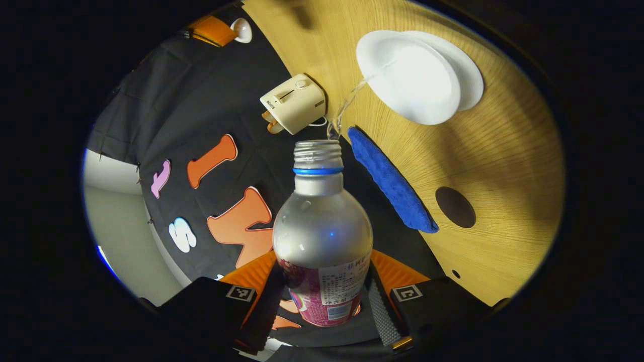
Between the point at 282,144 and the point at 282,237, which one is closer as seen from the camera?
the point at 282,237

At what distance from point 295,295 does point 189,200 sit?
81.1 centimetres

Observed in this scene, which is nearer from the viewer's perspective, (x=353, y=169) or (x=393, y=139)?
(x=393, y=139)

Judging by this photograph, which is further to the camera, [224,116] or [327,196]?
[224,116]

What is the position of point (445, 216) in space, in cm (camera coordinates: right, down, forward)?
(24.8, 7.5, 24.7)

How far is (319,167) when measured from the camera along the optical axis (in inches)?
3.32

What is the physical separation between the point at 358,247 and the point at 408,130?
21.2 centimetres

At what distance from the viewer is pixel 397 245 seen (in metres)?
0.46

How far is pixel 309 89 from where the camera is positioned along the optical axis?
0.34m

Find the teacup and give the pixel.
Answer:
(410, 75)

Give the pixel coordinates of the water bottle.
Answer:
[322, 236]

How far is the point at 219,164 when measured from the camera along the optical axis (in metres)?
0.59

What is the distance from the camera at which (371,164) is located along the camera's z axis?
418 millimetres

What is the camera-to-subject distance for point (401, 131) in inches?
8.85

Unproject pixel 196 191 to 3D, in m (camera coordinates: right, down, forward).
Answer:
(-0.599, 0.039, 0.601)

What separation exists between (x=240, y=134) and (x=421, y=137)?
1.952ft

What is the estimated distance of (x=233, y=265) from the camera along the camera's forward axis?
1.654 feet

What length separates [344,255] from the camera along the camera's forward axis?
0.08 metres

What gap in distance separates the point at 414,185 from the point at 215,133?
710 millimetres

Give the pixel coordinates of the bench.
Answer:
(503, 166)
